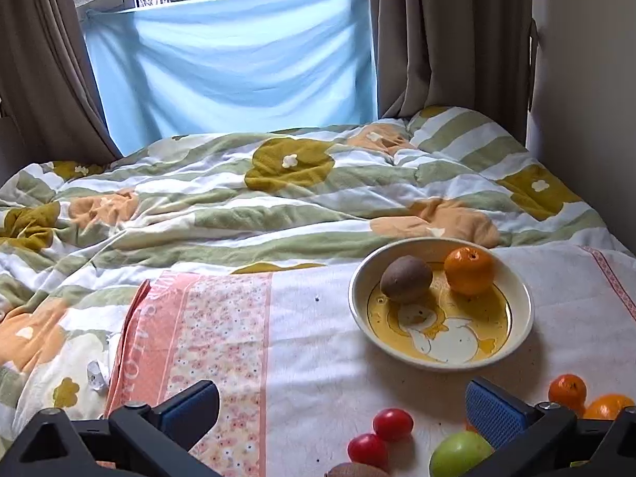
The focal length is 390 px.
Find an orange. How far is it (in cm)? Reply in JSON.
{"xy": [468, 267], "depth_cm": 40.6}
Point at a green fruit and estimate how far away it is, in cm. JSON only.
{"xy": [463, 450], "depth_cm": 26.2}
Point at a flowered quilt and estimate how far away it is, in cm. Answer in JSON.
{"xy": [74, 236], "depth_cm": 89.5}
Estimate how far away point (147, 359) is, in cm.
39.3
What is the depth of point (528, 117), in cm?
131.8
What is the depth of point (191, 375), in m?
0.38
